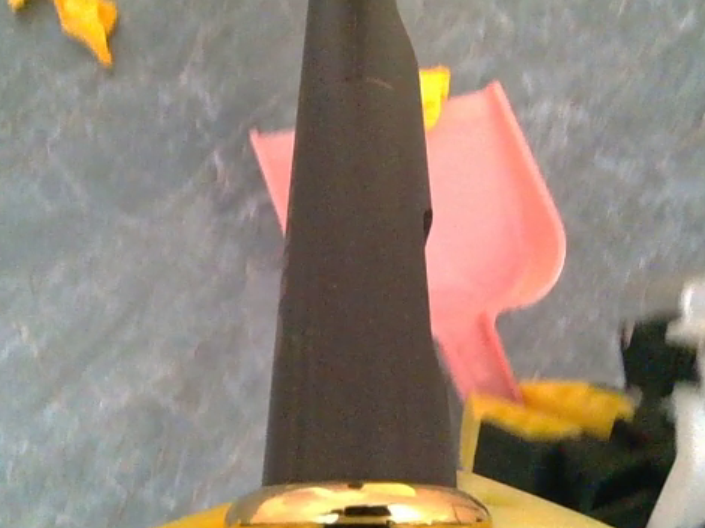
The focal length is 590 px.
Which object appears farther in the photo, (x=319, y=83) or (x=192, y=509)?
(x=192, y=509)

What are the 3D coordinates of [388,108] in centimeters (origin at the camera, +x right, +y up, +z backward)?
(0.6, 2.4, -9.4)

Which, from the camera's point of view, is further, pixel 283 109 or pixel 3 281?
pixel 283 109

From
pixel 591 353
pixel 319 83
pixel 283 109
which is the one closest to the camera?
pixel 319 83

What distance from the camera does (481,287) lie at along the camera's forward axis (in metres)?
0.32

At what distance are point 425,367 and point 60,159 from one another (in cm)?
26.8

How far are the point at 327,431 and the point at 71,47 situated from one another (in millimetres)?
295

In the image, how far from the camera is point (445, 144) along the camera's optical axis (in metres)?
0.33

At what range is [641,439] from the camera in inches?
8.22

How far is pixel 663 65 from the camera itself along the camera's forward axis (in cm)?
38.5

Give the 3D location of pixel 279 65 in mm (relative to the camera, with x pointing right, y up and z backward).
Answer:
(-39, 106, -319)

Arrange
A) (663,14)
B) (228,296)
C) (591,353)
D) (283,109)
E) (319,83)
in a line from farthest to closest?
(663,14), (591,353), (283,109), (228,296), (319,83)

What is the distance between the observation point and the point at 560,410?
0.804ft

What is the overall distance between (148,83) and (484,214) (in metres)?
0.19

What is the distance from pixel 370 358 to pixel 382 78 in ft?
0.16

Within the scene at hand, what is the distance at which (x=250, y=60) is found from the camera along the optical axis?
0.32m

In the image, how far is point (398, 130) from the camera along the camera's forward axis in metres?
0.09

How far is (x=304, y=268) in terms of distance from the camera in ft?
0.26

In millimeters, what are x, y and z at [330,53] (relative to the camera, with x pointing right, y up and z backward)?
(-4, 35, -99)

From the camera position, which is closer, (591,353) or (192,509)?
(192,509)

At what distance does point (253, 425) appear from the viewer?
0.29 m

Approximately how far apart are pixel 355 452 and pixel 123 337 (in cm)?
24.4

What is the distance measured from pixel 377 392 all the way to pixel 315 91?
2.07 inches
